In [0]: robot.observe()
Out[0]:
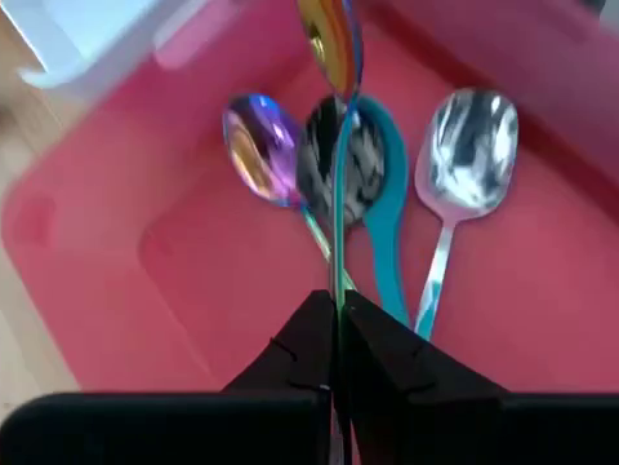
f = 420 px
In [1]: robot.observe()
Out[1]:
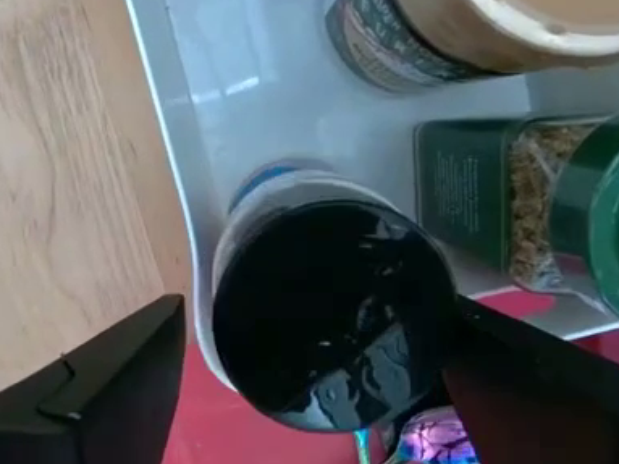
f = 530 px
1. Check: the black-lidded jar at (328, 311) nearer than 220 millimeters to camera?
Yep.
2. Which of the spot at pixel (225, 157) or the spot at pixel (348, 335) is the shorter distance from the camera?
The spot at pixel (348, 335).
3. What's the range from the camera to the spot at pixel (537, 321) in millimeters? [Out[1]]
142 millimeters.
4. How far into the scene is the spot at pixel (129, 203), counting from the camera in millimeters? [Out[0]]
191 millimeters.
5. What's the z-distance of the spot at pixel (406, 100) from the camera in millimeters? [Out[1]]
200 millimeters.
